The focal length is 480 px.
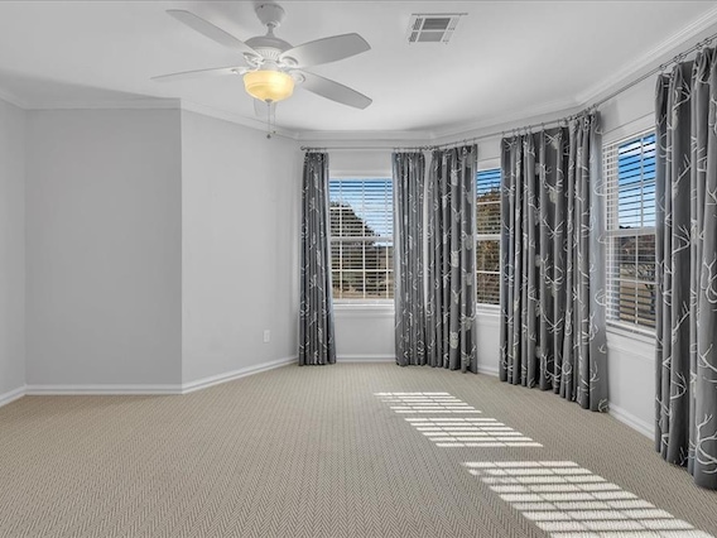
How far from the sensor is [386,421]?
3561mm

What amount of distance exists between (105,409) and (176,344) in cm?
76

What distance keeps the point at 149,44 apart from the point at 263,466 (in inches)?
107

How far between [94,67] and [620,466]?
14.2 feet

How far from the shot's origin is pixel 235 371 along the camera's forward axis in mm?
4686

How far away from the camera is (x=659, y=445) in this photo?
9.79 feet

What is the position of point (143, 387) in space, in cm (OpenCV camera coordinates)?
(-192, 105, 418)

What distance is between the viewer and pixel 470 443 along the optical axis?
3.15m

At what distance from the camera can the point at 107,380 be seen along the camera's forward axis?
416 centimetres

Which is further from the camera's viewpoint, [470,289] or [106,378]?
[470,289]

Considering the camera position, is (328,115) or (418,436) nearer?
(418,436)

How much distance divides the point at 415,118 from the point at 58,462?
4.07 m

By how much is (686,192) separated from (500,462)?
1.89 metres

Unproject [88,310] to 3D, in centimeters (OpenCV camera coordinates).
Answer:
(-238, 36, 413)

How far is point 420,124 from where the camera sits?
502 cm

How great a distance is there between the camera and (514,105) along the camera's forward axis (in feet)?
14.3

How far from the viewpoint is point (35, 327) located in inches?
162

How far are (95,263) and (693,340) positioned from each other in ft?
14.5

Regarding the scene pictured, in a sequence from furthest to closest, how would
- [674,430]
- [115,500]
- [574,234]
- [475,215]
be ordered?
[475,215] → [574,234] → [674,430] → [115,500]

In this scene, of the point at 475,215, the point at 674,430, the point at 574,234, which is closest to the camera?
the point at 674,430

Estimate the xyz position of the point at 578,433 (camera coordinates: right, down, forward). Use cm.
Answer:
(151, 113, 333)

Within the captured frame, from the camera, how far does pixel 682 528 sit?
2.19 m
